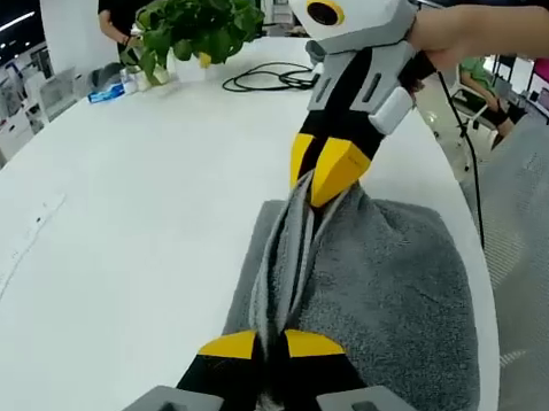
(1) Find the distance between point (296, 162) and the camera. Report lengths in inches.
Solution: I'd estimate 6.8 in.
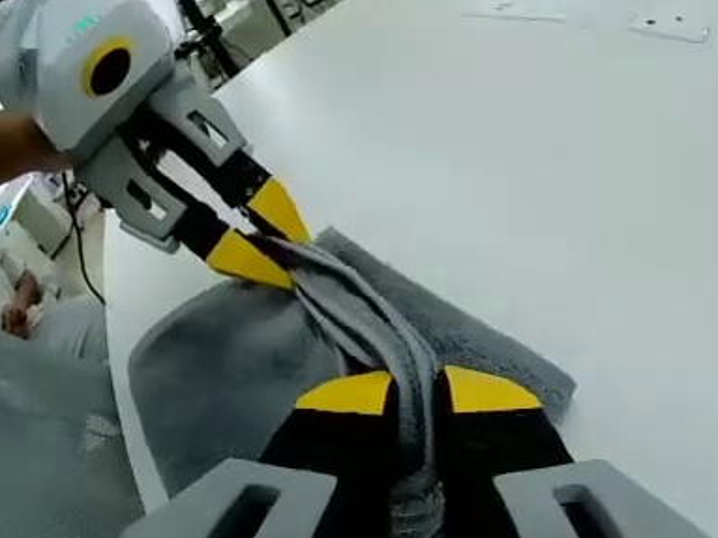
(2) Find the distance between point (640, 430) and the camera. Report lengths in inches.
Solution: I'd estimate 4.9 in.
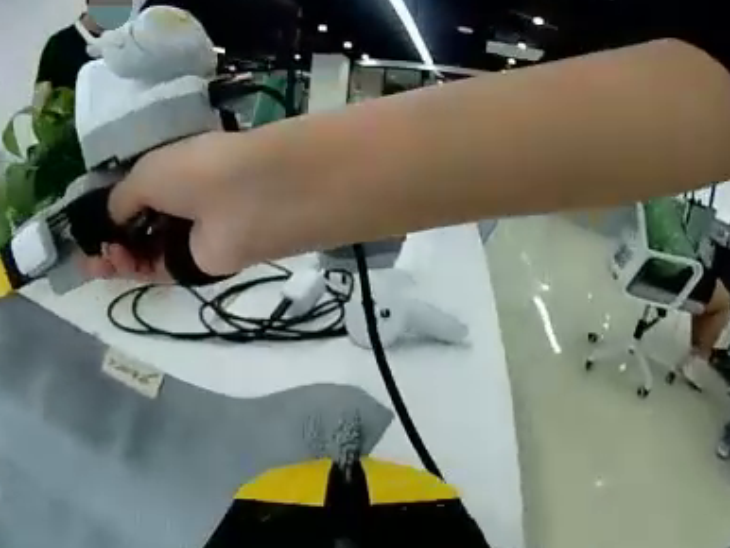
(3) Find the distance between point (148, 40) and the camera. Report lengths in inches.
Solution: I'd estimate 5.5 in.
